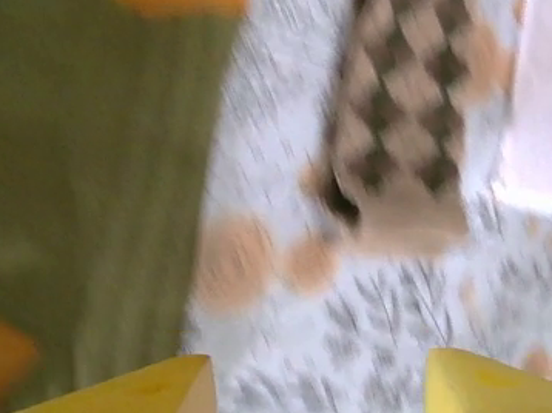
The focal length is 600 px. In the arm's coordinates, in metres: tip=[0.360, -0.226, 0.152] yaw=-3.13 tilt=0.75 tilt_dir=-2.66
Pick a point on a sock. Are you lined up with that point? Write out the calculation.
Sock: pixel (100, 2)
Where the gripper would land if lowered vertically: (63, 230)
Error right in the picture ≈ 0.016 m
Error up in the picture ≈ 0.072 m
Picture right, in the arm's axes = (cos(yaw), sin(yaw)) = (cos(-3.13), sin(-3.13)) = (-1.000, -0.012)
Picture up, in the arm's axes = (-sin(yaw), cos(yaw)) = (0.012, -1.000)
Move = error right · picture right + error up · picture up = 0.016 · (-1.000, -0.012) + 0.072 · (0.012, -1.000) = (-0.015, -0.072) m
Goal = tip + move = (0.360, -0.226) + (-0.015, -0.072) = (0.345, -0.298) m
Distance to move = √((-0.015)² + (-0.072)²) = 0.074 m
Lined up (within 0.02 m)? 0.074 ≥ 0.02, so no
